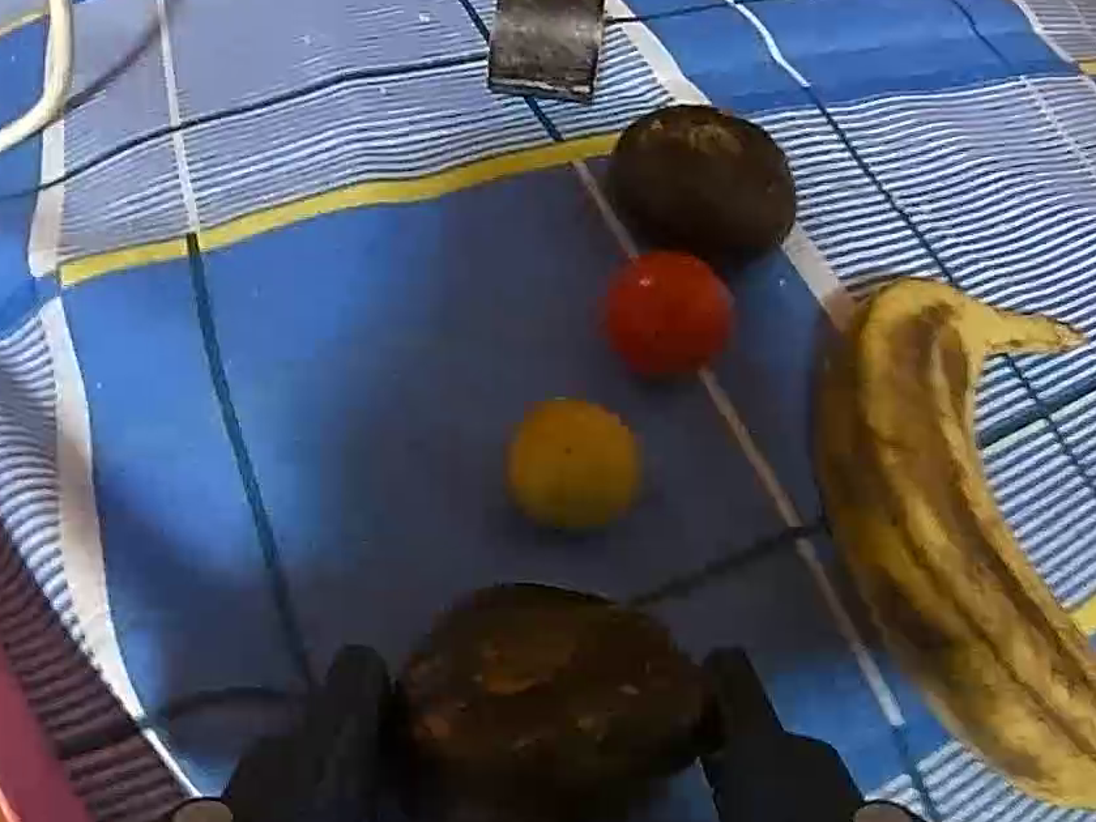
Q: Suppose a robot labels objects in order along a horizontal pass, and the yellow fruit seen at (x=571, y=463) gets a later label than the spotted banana. Did it start at the right or left?
A: right
Q: From the camera, which is not to the right of the other, the spotted banana or the red tomato seen at (x=665, y=314)?
A: the red tomato
Q: Pulled directly away from the camera, would the dark round fruit seen at (x=703, y=183) lead the way ahead of the dark brown avocado?
A: yes
